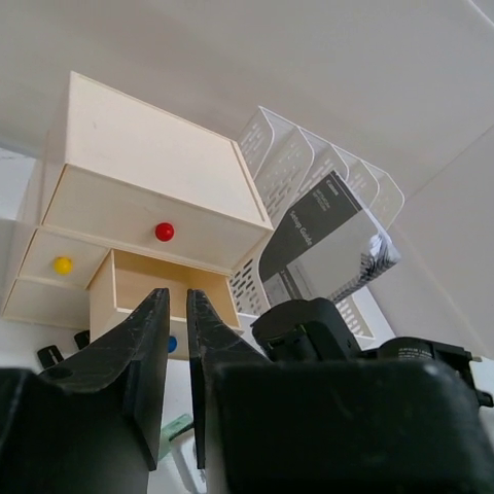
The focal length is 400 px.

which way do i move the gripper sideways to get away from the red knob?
Right

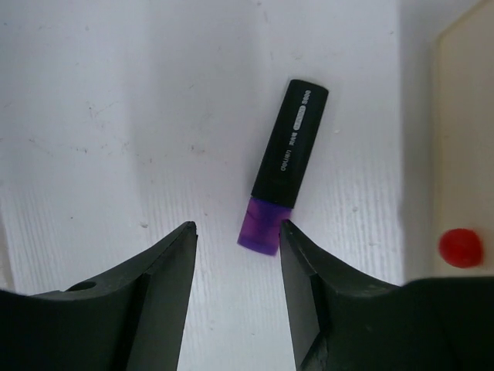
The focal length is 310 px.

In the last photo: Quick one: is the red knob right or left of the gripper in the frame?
Right

